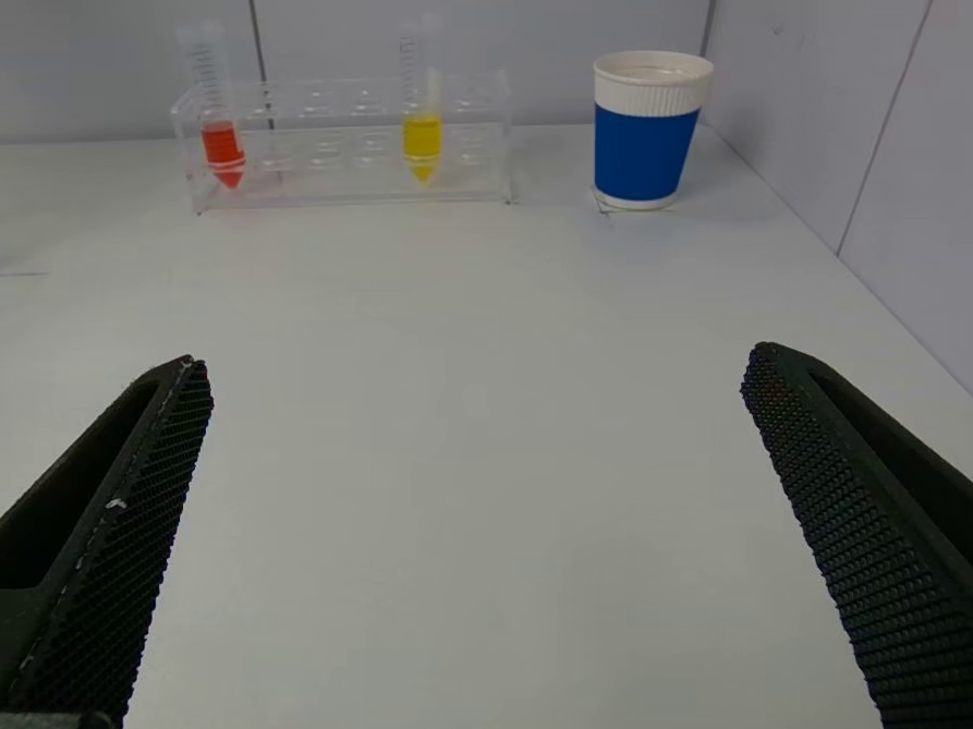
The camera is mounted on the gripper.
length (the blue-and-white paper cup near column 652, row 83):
0.107m
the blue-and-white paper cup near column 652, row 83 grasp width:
0.063m
